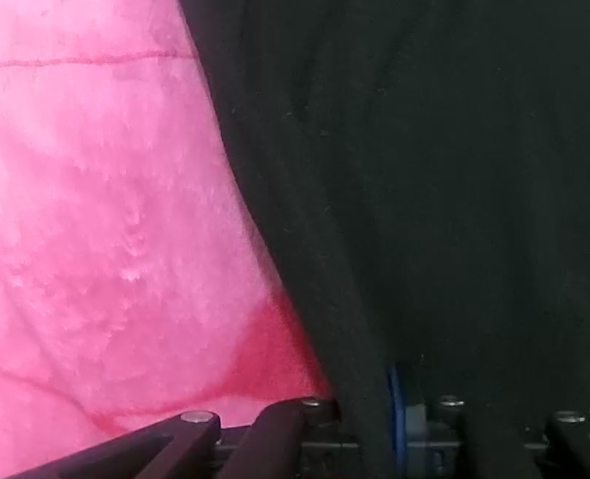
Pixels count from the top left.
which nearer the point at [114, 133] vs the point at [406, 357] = the point at [406, 357]
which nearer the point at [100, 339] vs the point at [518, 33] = the point at [100, 339]
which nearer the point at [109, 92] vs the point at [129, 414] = the point at [129, 414]
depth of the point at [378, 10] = 9 inches
